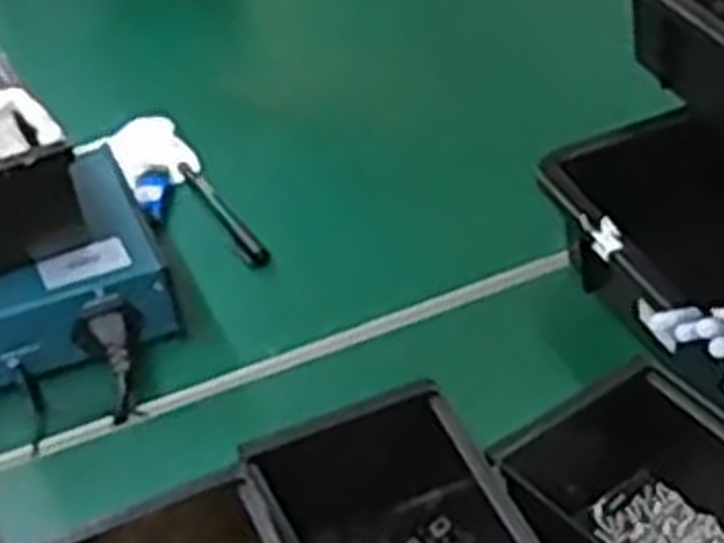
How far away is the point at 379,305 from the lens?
0.835 metres

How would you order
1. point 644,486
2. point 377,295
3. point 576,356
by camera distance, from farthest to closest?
point 377,295
point 576,356
point 644,486

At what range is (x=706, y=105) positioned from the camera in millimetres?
807

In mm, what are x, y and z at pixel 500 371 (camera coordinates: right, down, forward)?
(82, 59, 771)

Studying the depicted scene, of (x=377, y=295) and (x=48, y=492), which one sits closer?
(x=48, y=492)

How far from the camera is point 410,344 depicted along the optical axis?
797mm

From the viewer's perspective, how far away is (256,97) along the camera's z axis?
1.105 meters

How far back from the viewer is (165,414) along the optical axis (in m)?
0.772

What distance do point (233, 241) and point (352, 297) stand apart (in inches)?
3.99

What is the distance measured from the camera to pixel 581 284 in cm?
80.5

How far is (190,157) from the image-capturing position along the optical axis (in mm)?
970

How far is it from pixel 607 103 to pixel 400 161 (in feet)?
0.528

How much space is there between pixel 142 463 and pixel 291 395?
0.093m

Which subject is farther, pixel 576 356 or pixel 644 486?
pixel 576 356

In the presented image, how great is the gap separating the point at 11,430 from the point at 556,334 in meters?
0.322

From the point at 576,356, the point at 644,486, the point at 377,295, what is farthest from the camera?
the point at 377,295

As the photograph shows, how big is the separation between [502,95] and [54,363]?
15.54 inches

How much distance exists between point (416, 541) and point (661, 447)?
5.63 inches

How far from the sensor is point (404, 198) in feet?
3.051

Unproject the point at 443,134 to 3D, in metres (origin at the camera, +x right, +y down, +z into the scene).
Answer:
(0.061, -0.101, 0.985)

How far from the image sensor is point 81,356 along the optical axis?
31.12 inches

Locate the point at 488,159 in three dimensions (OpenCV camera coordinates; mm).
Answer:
(89, -79, 931)
